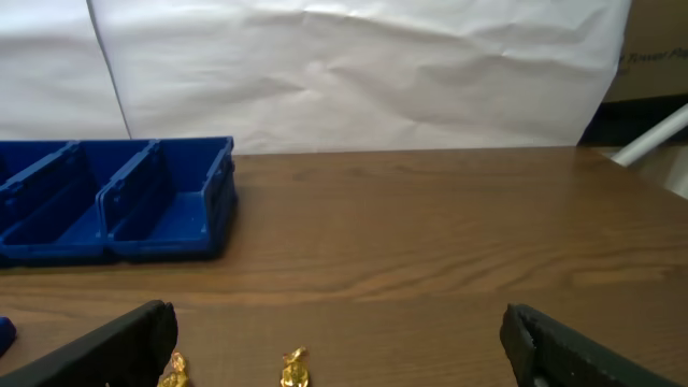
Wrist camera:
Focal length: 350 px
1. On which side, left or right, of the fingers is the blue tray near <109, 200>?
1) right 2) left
2) left
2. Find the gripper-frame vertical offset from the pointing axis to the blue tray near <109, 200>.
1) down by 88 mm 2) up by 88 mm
1) down by 88 mm
